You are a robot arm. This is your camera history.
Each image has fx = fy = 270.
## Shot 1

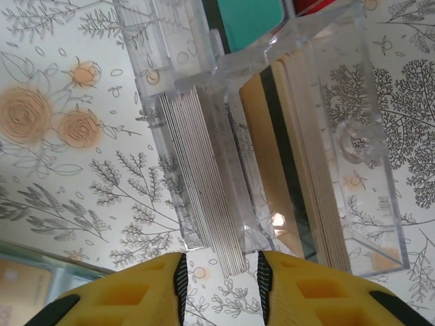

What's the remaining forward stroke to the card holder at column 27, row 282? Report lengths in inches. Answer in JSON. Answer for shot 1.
{"result_in": 2.9}
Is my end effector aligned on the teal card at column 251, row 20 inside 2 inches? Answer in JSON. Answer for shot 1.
{"result": false}
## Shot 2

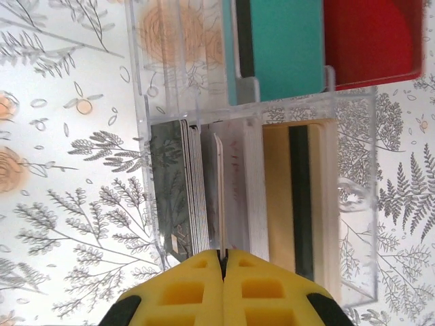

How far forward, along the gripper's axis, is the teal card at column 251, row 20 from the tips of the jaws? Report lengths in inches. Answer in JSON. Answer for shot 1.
{"result_in": 2.0}
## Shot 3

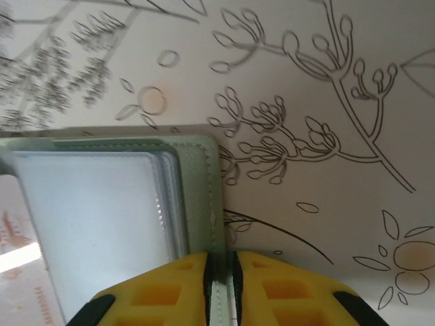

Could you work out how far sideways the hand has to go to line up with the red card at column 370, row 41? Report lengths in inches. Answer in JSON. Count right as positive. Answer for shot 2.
{"right_in": 2.4}
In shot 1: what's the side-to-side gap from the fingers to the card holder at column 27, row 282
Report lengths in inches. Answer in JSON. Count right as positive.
{"right_in": -5.8}
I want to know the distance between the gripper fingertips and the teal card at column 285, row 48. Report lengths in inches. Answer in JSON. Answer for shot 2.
{"result_in": 3.9}
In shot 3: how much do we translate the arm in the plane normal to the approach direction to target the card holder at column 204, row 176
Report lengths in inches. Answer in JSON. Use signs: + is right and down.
{"right_in": -0.2, "down_in": -1.2}
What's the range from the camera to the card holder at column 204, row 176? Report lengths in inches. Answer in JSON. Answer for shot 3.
{"result_in": 3.4}
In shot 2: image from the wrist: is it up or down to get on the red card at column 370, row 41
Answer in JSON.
{"result": "up"}
